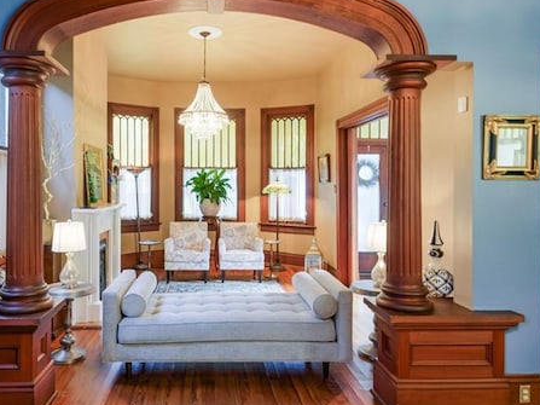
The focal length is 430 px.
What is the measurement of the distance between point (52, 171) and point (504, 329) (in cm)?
412

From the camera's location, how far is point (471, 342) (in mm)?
2984

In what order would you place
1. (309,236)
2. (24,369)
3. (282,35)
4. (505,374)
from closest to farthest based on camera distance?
1. (24,369)
2. (505,374)
3. (282,35)
4. (309,236)

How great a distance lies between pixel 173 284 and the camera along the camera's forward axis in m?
6.29

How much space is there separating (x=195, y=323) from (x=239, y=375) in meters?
0.60

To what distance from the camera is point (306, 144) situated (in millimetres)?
7650

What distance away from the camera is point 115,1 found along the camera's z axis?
8.78ft

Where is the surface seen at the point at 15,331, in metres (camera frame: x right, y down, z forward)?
(-1.59, 0.81, 2.57)

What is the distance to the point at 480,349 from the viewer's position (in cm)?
300

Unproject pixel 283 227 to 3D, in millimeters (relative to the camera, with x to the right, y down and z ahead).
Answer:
(218, 448, 7810)

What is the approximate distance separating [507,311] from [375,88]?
2795 mm

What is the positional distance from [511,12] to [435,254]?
69.4 inches

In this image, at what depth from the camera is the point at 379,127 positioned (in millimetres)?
6886

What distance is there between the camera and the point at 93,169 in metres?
4.83

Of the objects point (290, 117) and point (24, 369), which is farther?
point (290, 117)

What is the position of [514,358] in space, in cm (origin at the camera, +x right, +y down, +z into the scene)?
(161, 103, 311)

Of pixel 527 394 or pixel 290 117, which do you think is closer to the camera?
pixel 527 394

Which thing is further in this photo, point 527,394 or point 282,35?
point 282,35

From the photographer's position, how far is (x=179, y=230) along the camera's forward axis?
6.82 meters

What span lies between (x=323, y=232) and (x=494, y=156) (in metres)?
4.32

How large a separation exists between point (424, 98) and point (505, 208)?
1.42 m

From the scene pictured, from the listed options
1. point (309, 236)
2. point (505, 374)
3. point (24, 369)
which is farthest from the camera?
point (309, 236)

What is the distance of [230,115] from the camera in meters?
7.92
